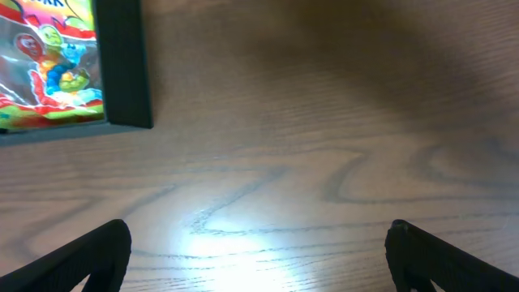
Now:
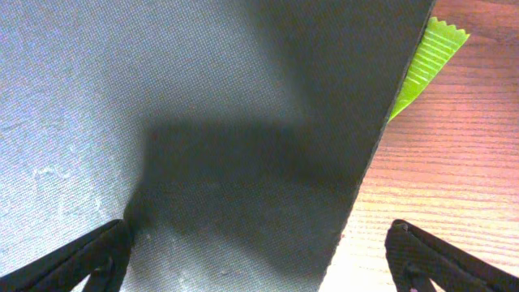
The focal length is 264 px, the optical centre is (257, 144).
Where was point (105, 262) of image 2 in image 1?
on the gripper
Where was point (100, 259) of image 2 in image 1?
on the gripper
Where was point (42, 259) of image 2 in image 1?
on the gripper
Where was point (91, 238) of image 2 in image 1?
on the gripper
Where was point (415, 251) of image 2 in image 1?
on the gripper
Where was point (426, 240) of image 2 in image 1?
on the gripper
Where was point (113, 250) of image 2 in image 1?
on the gripper
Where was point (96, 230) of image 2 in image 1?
on the gripper
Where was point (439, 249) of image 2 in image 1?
on the gripper
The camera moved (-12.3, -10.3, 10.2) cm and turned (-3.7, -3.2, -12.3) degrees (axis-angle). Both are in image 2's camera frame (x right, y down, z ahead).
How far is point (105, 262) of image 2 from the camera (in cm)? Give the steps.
Same point in image 1: it moves with the camera, so can't triangulate
Estimated depth: about 8.1 cm
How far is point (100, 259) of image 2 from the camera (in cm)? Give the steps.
Same point in image 1: it moves with the camera, so can't triangulate
Estimated depth: about 7.8 cm
